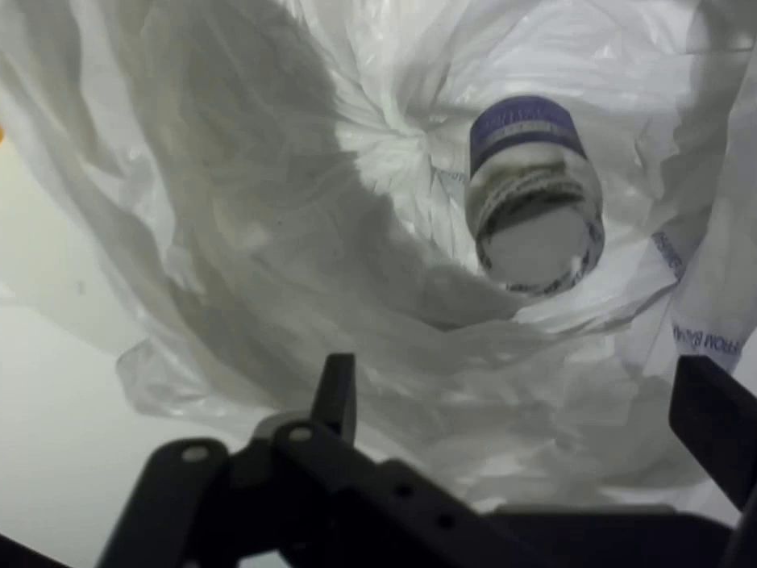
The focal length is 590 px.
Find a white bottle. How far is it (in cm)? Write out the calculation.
Location: (533, 202)
Endpoints: (464, 200), (601, 191)
Size in pixels = sqrt((601 - 464)^2 + (200 - 191)^2) = 137 px
Physical size ≈ 4.4 cm
Distance = focal length * physical size / size in pixels = 590 * 4.4 / 137 = 18.9 cm
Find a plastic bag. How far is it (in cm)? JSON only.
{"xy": [239, 130], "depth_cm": 25.2}
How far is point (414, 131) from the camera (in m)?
0.24
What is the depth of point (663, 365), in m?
0.24
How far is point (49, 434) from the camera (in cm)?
42.6
